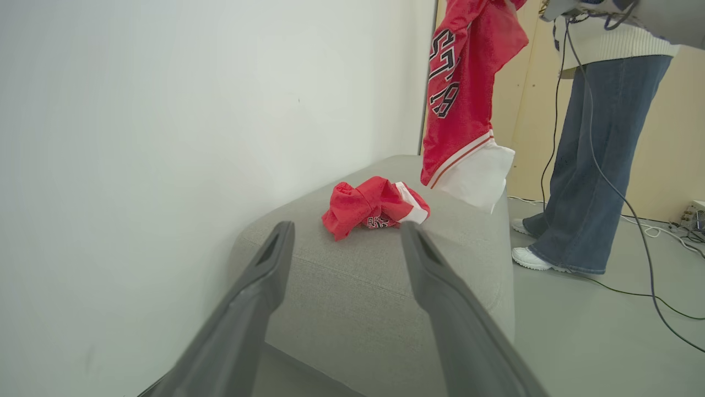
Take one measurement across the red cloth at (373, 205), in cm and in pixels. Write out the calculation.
Physical span: about 9.4 cm
Edges: (368, 179), (378, 227)
Span in pixels = sqrt((378 - 368)^2 + (227 - 179)^2) = 49 px
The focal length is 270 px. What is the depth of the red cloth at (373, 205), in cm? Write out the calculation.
Depth = focal length * physical span / span in pixels = 270 * 9.4 / 49 = 51.8 cm
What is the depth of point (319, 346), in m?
0.47
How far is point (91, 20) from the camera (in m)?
0.34
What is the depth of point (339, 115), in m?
0.90
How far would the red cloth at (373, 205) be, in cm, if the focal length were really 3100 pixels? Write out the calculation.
Depth = focal length * physical span / span in pixels = 3100 * 9.4 / 49 = 594.7 cm
